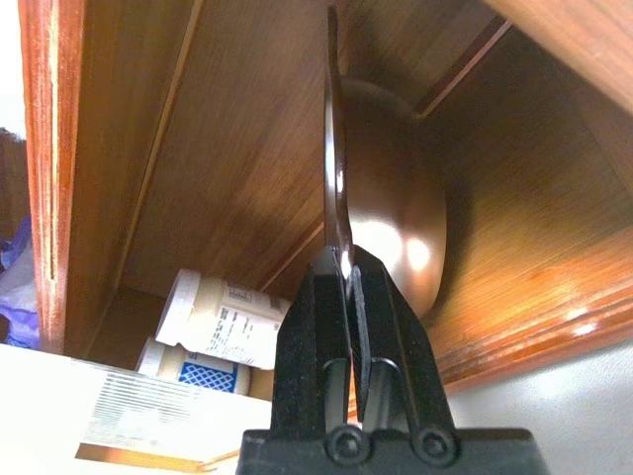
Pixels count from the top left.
Based on this photo, what's the distance between the spot at (158, 421) and the spot at (300, 219) in m?
Answer: 0.174 m
Depth estimate for the spot at (194, 68), please. Give it in m.
Answer: 0.219 m
distance camera the spot at (300, 219)
Give it in m.
Answer: 0.317 m
Please compare the spot at (117, 435) and the spot at (438, 334) and say which is nearer to the camera.
Answer: The spot at (438, 334)
What's the as-the-crow-flies distance from the spot at (194, 68) to the spot at (264, 214) in m?
Answer: 0.128 m
depth of the spot at (158, 421)
Give it in m.
Answer: 0.249 m
Is the spot at (264, 214) at a shallower depth than the spot at (548, 329)? Reply YES or NO.
Answer: NO
Please compute the straight-line distance between the spot at (548, 329) and the spot at (117, 435). Give it in m.
Answer: 0.282 m
